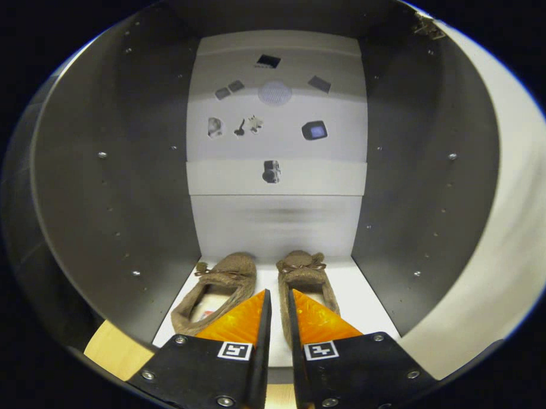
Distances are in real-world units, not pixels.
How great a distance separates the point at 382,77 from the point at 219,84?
0.30 m

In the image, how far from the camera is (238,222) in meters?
0.38

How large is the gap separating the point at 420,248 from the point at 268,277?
0.884ft

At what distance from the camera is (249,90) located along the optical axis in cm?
31.1

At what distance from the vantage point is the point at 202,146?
1.111 feet

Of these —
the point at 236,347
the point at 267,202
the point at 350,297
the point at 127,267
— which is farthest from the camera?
the point at 267,202

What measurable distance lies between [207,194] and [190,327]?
10.80 inches

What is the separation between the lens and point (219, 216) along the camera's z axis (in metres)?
0.38

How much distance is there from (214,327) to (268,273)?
0.934 feet

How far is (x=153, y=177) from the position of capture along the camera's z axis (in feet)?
0.80

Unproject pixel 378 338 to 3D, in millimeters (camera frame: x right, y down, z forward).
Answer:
(47, 69, 58)

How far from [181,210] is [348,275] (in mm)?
346

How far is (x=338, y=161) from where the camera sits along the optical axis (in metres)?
0.34

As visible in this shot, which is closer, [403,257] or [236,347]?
[236,347]

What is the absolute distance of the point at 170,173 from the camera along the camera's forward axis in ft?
0.96

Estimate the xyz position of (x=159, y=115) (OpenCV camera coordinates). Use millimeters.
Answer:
(-173, -156, 233)

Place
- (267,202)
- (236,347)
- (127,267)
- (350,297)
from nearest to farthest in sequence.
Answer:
1. (236,347)
2. (127,267)
3. (350,297)
4. (267,202)

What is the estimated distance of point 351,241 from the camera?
391mm

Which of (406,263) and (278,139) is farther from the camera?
(278,139)

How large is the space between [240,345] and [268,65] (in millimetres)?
455

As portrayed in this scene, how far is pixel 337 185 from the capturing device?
1.153 feet

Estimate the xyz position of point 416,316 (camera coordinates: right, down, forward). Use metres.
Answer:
(0.175, 0.156, 0.149)

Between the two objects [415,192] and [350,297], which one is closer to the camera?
[415,192]
